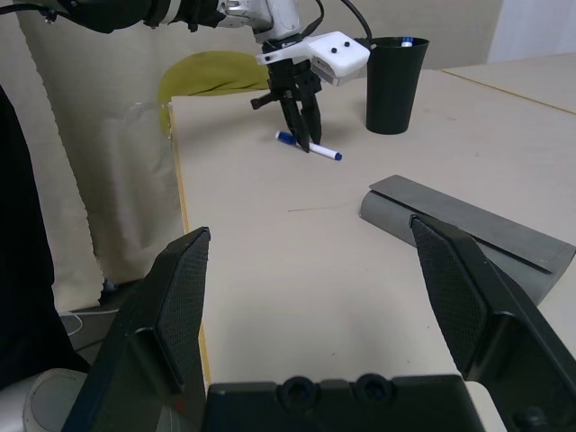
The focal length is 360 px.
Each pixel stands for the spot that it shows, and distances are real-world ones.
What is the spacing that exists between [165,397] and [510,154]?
1.611ft

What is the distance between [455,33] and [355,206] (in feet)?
3.788

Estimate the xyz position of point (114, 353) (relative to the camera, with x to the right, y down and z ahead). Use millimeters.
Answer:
(-36, 29, 75)

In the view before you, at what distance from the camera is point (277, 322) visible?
0.814 ft

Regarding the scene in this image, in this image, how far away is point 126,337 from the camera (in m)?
0.078

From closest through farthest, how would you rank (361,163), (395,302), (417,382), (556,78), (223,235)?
(417,382)
(395,302)
(223,235)
(361,163)
(556,78)

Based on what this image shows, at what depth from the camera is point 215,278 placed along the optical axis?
0.286 meters

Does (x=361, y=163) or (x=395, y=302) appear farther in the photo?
(x=361, y=163)

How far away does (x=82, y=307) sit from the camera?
1.235m

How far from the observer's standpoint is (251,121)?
57.5 centimetres

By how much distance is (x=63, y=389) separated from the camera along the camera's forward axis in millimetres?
344

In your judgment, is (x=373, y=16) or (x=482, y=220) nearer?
(x=482, y=220)

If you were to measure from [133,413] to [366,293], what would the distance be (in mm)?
212

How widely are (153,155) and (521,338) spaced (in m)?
1.118

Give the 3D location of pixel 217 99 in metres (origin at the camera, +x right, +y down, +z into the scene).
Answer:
(-0.128, -0.225, 0.677)

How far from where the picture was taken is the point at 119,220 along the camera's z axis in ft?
3.805

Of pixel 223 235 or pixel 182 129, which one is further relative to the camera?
pixel 182 129

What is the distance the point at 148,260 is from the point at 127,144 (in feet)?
1.449

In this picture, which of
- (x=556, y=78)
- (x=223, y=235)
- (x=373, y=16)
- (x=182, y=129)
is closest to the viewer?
(x=223, y=235)

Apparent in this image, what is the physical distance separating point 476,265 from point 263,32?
0.391 m

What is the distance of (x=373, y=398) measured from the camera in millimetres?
60

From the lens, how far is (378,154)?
45.9 cm

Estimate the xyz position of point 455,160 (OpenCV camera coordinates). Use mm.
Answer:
(211, -70, 435)
